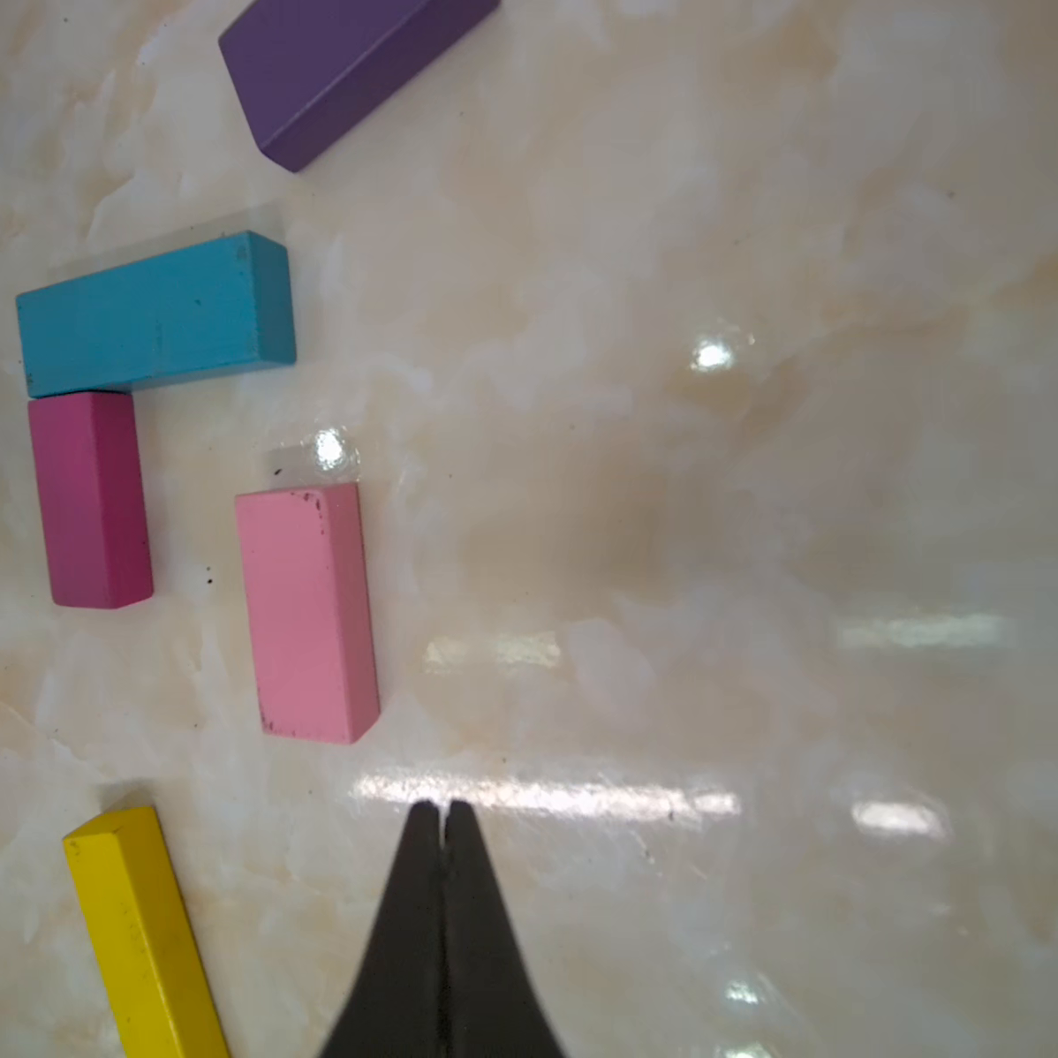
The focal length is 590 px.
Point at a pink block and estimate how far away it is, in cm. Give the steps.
Location: (302, 530)
Opposite edges: (295, 489), (320, 740)
Apparent span = √((320 − 295)² + (740 − 489)²) = 252 px
Real span ≈ 5.9 cm
Distance = focal length × real span ÷ apparent span = 590 × 5.9 ÷ 252 = 13.8 cm
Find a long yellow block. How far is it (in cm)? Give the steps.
Location: (119, 857)
Opposite edges: (96, 956), (190, 928)
Apparent span = √((190 − 96)² + (956 − 928)²) = 98 px
Real span ≈ 3.1 cm
Distance = focal length × real span ÷ apparent span = 590 × 3.1 ÷ 98 = 18.7 cm
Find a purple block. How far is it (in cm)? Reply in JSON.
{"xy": [320, 58], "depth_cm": 13.1}
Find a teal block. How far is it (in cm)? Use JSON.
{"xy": [184, 316], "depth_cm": 15.3}
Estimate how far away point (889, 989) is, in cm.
12.0
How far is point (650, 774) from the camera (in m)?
0.134
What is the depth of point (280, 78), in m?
0.135
